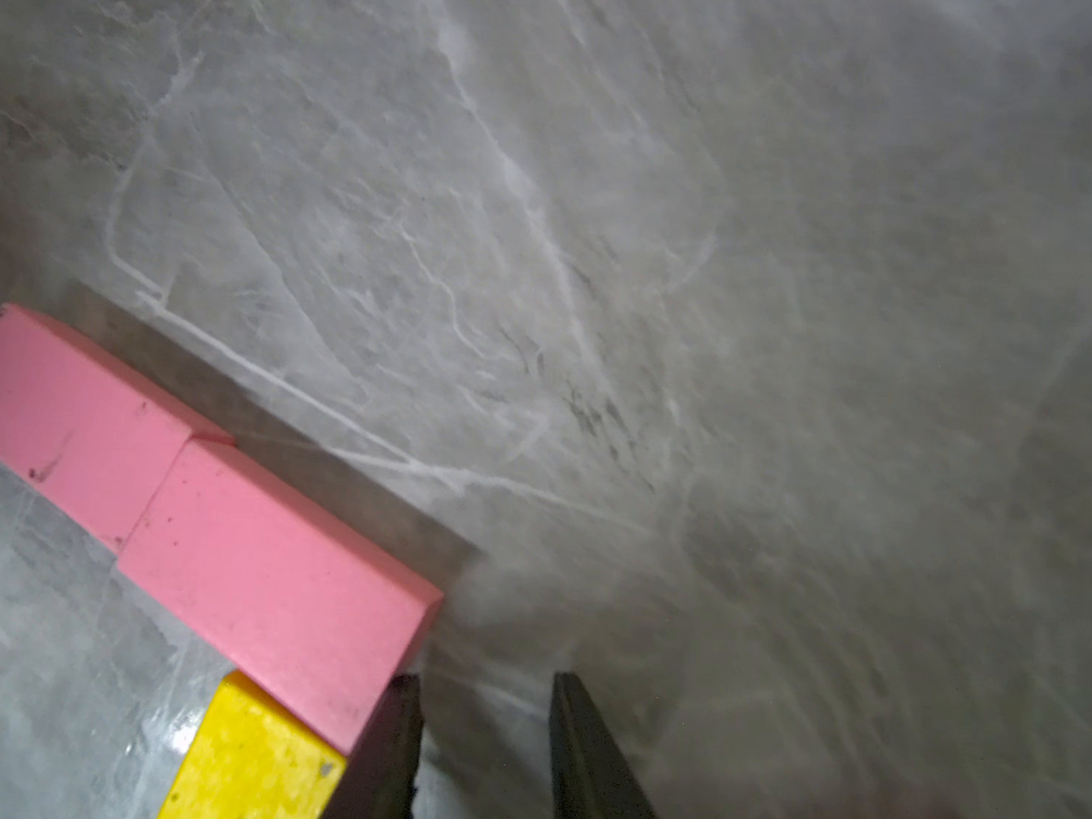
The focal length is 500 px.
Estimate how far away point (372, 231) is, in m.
0.12
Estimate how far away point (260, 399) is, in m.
0.12
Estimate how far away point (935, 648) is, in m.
0.09
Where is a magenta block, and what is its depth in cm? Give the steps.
Pixel: (261, 570)
Edge pixels: (150, 503), (393, 672)
Size in the image = sqrt((393 - 150)**2 + (672 - 503)**2) = 296 px
Physical size ~ 6.0 cm
Distance = focal length * physical size / size in the image = 500 * 6.0 / 296 = 10.1 cm
